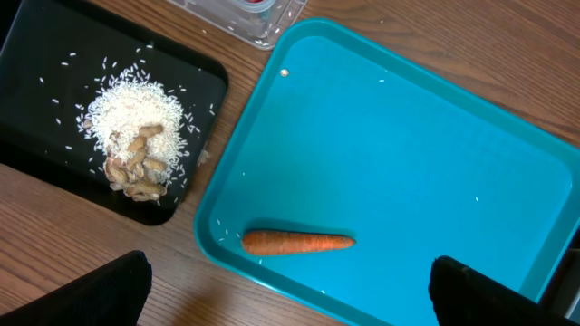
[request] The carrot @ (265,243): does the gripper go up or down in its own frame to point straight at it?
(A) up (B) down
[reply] (B)
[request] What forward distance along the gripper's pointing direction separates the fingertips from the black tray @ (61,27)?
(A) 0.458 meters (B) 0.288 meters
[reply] (B)
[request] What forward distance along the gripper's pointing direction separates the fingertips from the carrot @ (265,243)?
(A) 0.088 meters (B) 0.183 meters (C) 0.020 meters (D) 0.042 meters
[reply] (B)
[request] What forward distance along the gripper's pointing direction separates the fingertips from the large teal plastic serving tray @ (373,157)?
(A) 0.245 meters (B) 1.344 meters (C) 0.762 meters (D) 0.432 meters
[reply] (A)
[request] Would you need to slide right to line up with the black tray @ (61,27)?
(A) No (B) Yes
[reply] (A)
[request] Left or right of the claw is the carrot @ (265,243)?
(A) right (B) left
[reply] (B)
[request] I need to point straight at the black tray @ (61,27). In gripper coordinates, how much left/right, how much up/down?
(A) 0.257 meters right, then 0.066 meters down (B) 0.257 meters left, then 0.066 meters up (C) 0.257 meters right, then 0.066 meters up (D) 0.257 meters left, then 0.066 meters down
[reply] (B)
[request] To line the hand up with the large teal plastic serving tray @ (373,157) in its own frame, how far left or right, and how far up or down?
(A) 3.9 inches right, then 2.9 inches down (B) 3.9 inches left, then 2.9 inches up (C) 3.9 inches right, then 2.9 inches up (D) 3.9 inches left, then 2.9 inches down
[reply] (A)
